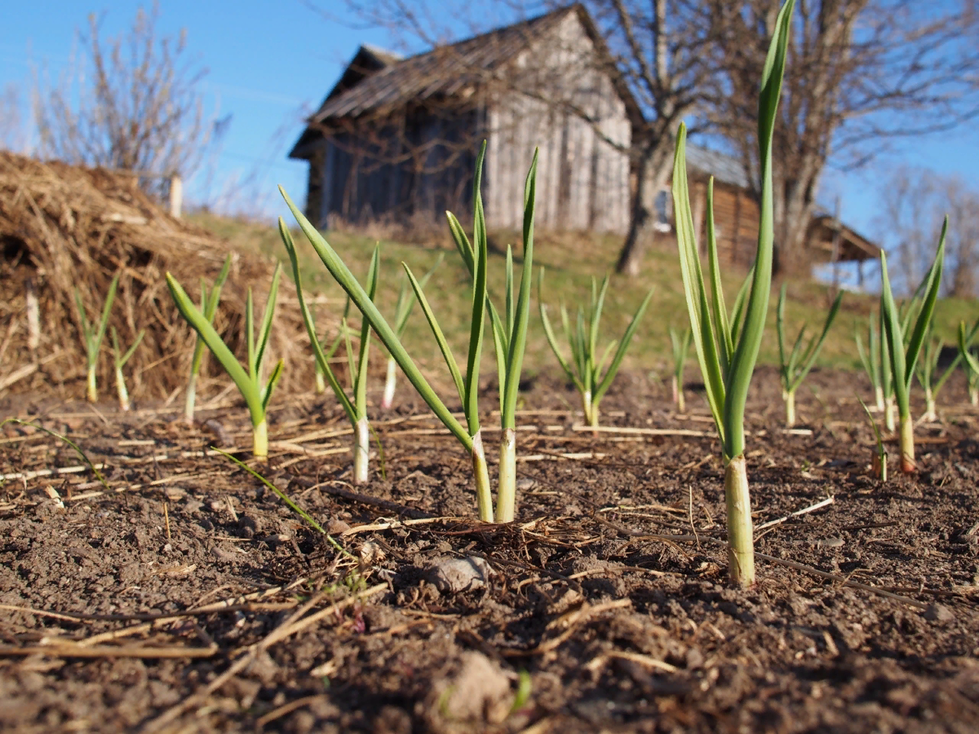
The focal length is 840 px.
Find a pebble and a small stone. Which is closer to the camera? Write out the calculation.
Pebble: at (459, 574), depth ≈ 38.7 cm
Small stone: at (473, 691), depth ≈ 29.0 cm
Comparison: 29.0 < 38.7
Closer to the camera: small stone
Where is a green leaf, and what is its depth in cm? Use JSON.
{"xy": [377, 323], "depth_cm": 39.4}
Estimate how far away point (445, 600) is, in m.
0.38
